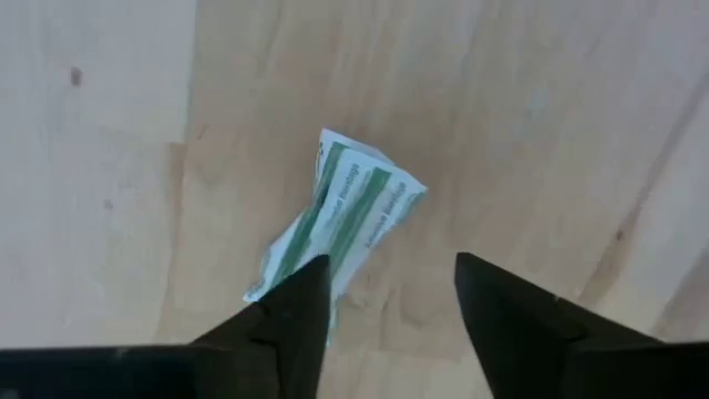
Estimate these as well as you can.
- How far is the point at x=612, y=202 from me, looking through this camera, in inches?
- 6 in
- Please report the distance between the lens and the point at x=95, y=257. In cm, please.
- 15 cm
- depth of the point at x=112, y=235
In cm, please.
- 14 cm
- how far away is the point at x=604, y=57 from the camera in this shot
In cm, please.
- 13 cm
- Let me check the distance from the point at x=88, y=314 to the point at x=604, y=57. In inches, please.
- 9 in
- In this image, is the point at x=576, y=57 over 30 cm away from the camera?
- no
